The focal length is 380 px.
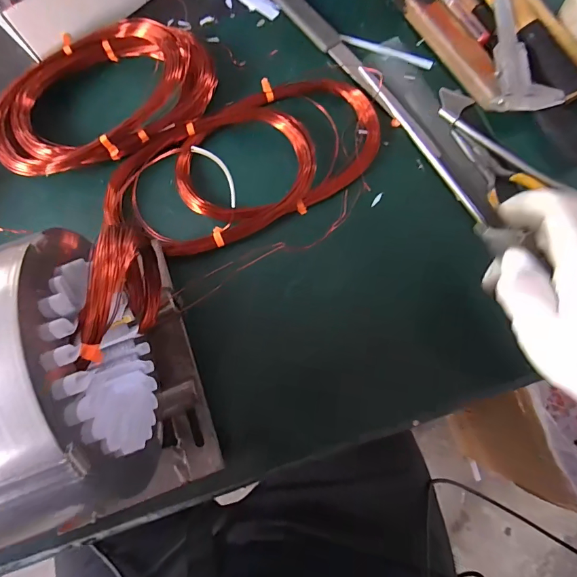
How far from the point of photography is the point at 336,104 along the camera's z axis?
1.284 feet

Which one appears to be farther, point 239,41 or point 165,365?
point 239,41

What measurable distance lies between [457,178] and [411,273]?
3.97 inches

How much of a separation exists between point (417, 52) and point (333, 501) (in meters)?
0.511

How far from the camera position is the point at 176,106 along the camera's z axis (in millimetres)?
375

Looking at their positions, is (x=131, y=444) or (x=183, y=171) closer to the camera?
(x=131, y=444)

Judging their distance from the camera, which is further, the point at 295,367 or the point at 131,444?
the point at 295,367

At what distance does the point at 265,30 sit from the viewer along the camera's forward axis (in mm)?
417

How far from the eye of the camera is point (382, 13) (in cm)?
41.9

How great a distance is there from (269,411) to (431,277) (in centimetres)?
20.8

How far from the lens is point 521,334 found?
0.237 m

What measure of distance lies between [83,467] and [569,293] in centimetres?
25.5

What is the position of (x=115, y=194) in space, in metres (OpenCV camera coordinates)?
(-0.171, -0.094, 0.365)

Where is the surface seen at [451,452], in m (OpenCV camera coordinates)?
(0.434, 0.434, 1.068)

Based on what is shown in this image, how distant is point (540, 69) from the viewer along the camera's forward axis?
0.369 m

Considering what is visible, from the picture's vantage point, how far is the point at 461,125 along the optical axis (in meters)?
0.380

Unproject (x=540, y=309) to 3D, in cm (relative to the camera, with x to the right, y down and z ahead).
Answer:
(14.4, 1.1, 22.6)

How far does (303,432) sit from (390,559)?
0.510ft

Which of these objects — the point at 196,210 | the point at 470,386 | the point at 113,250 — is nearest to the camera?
the point at 113,250

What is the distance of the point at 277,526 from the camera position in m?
0.439

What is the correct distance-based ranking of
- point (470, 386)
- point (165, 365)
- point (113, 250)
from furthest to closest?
point (470, 386) > point (165, 365) > point (113, 250)

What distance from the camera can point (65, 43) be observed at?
1.279ft

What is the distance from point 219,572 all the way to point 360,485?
180mm
